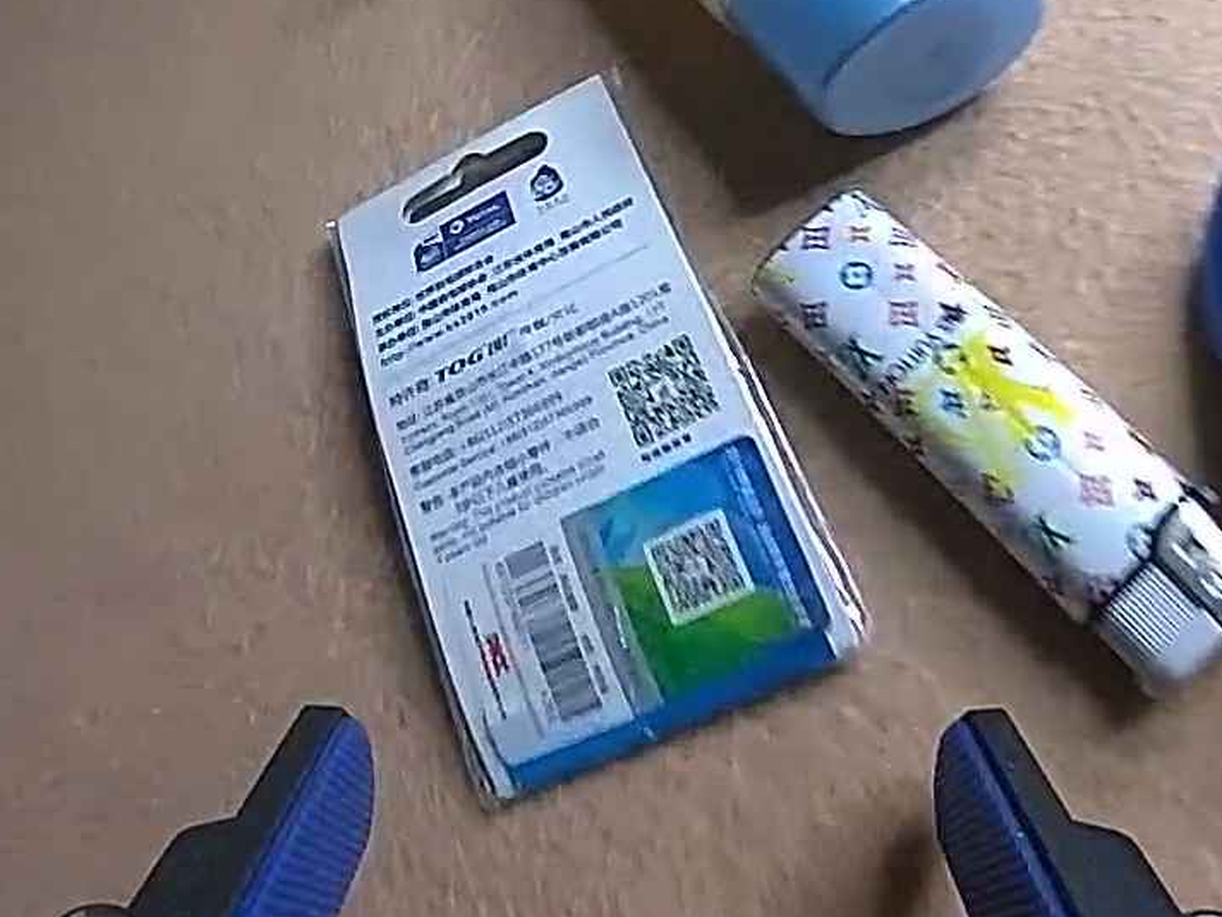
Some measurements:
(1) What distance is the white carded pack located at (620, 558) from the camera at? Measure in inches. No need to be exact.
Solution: 6
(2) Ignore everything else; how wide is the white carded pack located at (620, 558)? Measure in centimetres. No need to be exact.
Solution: 6
